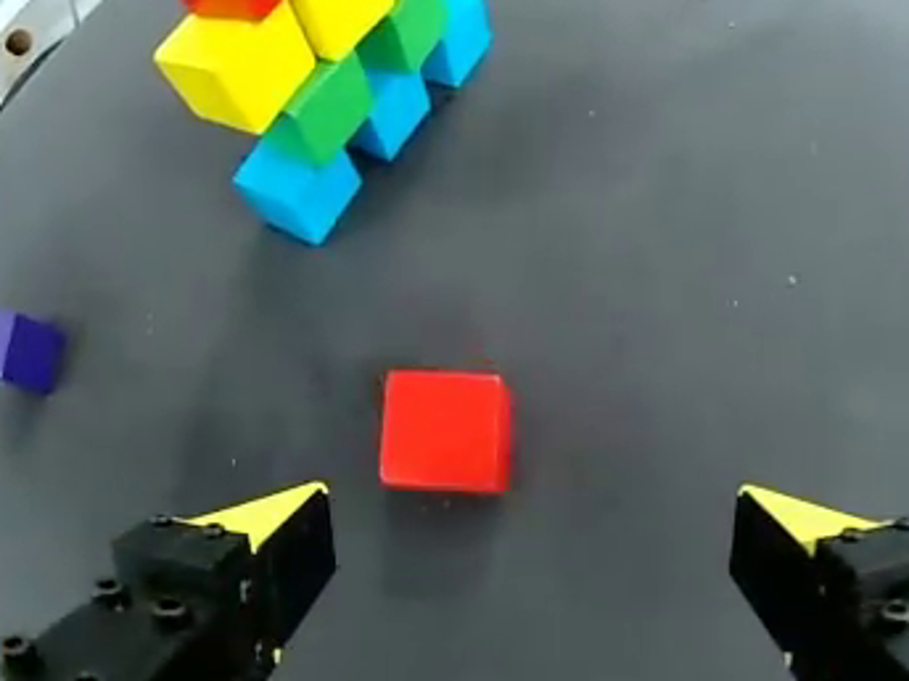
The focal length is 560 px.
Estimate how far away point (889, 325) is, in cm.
17.1
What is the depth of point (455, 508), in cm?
16.0
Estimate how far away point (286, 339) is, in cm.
18.4
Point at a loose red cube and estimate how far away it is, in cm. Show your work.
Pixel: (447, 431)
Edge pixels: (445, 370), (445, 492)
Size in pixels = 492 - 370 = 122 px
Real size ~ 3.2 cm
Distance = focal length * real size / size in pixels = 560 * 3.2 / 122 = 14.7 cm
